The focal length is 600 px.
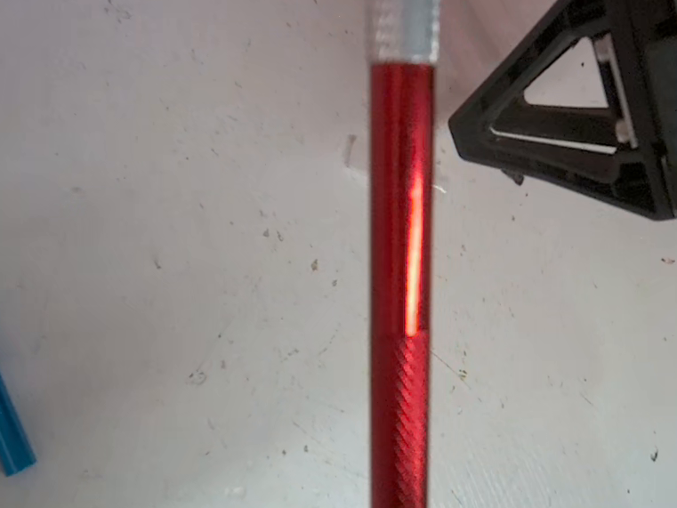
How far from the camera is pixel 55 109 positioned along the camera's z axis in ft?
0.617

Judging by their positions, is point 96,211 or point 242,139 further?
point 242,139

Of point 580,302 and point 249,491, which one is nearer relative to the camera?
point 249,491

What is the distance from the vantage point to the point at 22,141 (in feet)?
0.598

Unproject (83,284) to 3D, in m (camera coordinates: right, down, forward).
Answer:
(-0.073, 0.009, 0.180)

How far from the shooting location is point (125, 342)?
182mm

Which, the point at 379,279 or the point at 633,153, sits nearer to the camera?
the point at 379,279

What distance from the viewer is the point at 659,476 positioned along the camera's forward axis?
0.272m

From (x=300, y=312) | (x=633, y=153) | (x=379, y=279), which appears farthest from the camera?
(x=300, y=312)

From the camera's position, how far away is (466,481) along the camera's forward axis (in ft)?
0.731

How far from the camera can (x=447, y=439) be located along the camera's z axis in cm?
22.3

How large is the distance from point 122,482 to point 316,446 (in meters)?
0.060

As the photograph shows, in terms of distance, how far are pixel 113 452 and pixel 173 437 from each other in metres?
0.017

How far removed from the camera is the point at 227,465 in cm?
18.6

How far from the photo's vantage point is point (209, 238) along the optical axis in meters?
0.200

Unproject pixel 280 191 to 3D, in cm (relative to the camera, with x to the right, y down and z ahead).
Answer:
(-1.9, -2.0, 21.5)

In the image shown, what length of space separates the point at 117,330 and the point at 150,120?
64mm

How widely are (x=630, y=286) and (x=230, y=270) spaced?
0.206 meters

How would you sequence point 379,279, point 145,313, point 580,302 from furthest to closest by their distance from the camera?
point 580,302, point 145,313, point 379,279

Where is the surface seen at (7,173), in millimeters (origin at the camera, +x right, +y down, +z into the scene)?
(-92, -21, 179)

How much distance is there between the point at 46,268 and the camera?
0.582 ft

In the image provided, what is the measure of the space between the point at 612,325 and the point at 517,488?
96mm

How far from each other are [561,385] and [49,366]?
0.200 meters
